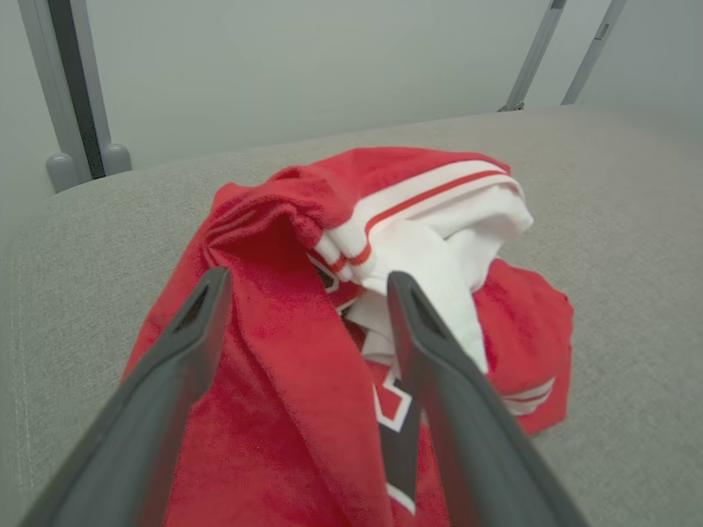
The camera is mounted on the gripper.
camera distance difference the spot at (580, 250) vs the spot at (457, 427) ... 27.5 centimetres
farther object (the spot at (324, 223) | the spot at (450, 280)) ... the spot at (450, 280)
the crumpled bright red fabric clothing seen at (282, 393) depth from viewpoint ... 11.2 centimetres
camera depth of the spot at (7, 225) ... 55.6 centimetres
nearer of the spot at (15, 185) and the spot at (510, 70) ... the spot at (15, 185)
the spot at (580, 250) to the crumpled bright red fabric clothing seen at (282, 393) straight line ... 31.4 centimetres
